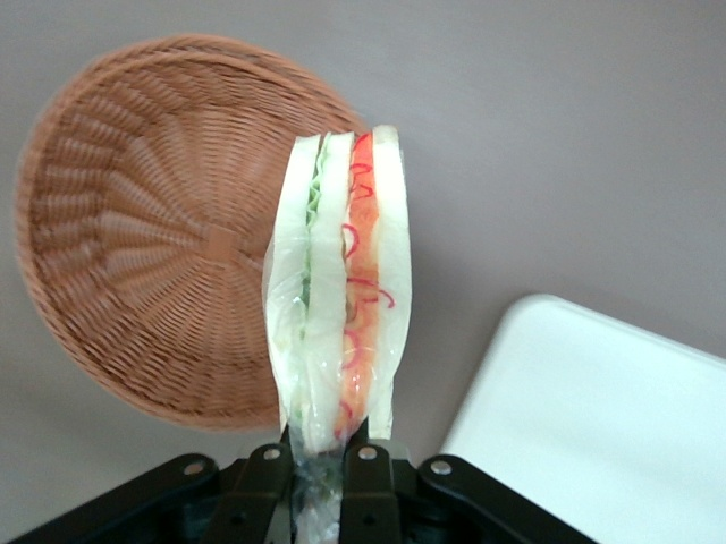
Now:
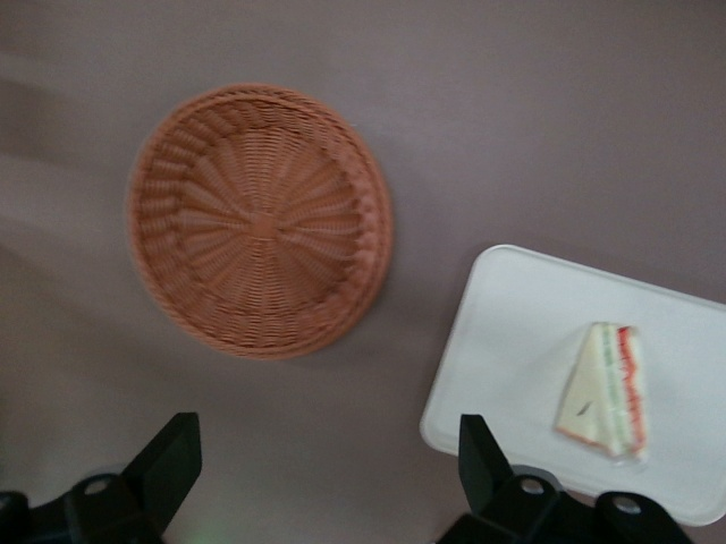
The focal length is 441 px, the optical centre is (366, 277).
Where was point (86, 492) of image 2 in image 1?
on the gripper
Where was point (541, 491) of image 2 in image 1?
on the gripper
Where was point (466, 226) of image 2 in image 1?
[500, 267]
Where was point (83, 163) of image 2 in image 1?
out of view
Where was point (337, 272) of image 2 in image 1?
hidden
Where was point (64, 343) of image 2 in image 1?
out of view
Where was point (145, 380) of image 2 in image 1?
[48, 431]
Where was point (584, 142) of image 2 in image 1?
[673, 170]
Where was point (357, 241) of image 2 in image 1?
hidden
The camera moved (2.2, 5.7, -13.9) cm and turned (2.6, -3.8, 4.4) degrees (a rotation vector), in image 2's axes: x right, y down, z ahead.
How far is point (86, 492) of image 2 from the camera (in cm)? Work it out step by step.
Match in image 1: it moves with the camera, so can't triangulate
Depth by eye ~ 10.1 cm
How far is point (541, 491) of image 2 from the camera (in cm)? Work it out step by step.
Match in image 1: it moves with the camera, so can't triangulate
Depth by eye ~ 10.1 cm
